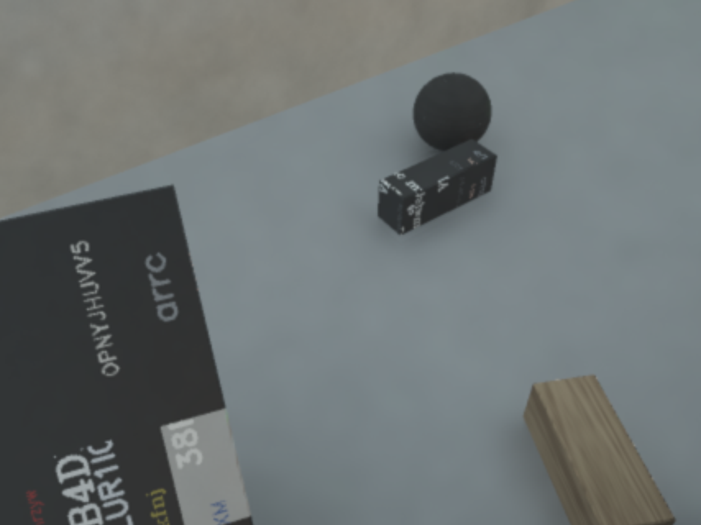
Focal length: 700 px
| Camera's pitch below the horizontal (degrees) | 44 |
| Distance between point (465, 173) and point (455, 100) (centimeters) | 4.5 |
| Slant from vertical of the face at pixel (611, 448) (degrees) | 90 |
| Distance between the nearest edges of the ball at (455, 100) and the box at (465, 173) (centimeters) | 0.8 |
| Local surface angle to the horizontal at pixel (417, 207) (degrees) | 90 |
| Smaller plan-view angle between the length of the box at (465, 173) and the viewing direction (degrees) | 53 |
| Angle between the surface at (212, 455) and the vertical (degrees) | 39 |
